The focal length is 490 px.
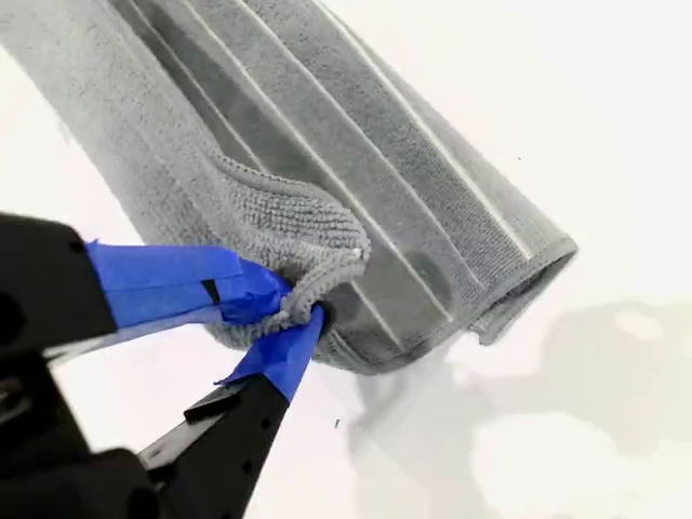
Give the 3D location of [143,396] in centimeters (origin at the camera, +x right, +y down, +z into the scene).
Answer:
(-13.3, 8.8, 31.5)

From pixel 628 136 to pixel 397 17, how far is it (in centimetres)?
10.1

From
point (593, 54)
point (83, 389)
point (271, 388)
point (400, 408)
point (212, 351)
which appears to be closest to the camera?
point (271, 388)

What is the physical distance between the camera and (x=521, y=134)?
18.5 centimetres

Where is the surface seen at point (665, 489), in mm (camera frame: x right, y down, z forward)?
(117, 85, 180)

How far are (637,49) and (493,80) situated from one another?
0.048m

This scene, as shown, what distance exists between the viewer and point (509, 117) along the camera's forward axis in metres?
0.186

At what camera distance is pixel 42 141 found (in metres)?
0.355

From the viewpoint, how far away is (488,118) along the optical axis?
0.623ft

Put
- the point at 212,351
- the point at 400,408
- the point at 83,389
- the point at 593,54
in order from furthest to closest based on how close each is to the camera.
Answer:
the point at 83,389 > the point at 212,351 > the point at 400,408 > the point at 593,54

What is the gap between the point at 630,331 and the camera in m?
0.178

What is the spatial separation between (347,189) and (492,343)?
0.282ft

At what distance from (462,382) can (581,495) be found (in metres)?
0.062

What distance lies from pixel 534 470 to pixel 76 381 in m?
0.308

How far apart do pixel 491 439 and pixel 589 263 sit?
0.086 metres

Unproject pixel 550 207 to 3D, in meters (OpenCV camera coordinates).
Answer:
(0.076, -0.019, 0.185)

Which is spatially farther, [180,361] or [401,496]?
[180,361]

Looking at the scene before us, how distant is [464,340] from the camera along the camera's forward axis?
0.691 feet

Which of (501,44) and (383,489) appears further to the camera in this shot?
(383,489)

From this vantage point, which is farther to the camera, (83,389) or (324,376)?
(83,389)

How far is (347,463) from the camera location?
0.252m

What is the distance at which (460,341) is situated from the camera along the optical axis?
0.694 feet

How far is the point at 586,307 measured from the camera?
184 mm
